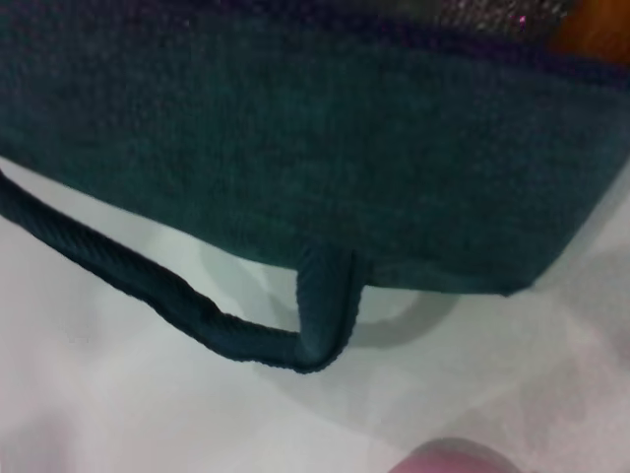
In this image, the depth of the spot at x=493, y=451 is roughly 25.0 centimetres.
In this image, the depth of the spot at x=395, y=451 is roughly 25.8 centimetres.
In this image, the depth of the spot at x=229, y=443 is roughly 27.2 centimetres.
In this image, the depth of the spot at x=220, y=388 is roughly 28.0 centimetres.
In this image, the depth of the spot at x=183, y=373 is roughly 28.6 centimetres.
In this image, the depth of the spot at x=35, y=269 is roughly 32.1 centimetres.
